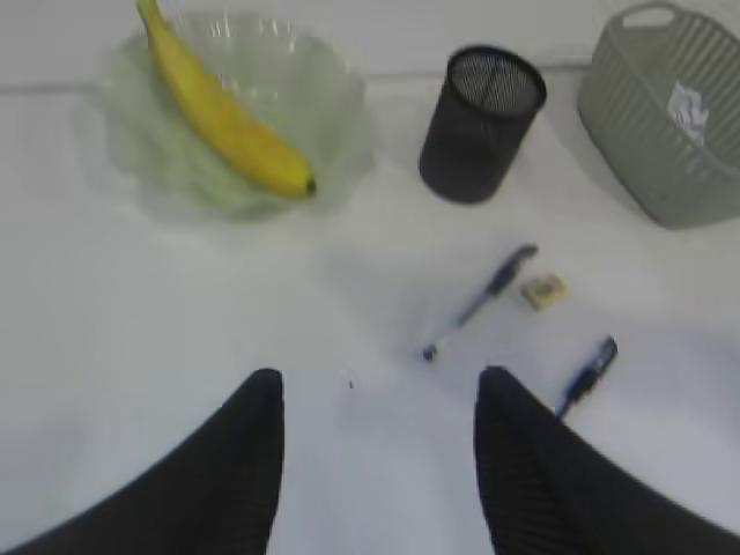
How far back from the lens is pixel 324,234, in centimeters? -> 46.9
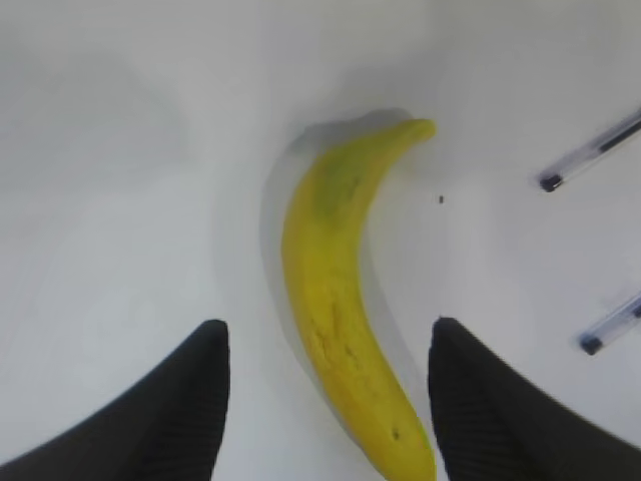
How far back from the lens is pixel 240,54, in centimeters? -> 24.6
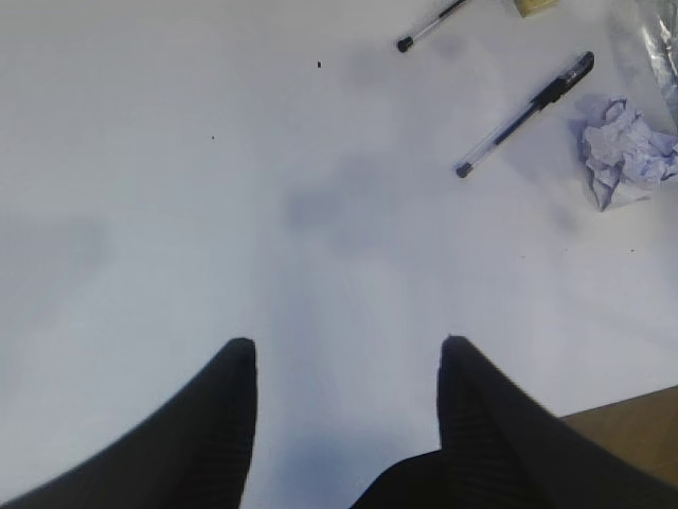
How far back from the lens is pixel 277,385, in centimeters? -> 32.1
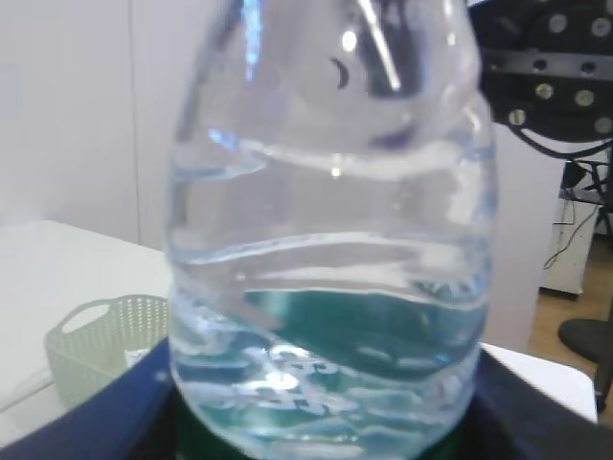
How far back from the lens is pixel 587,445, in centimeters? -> 6.3
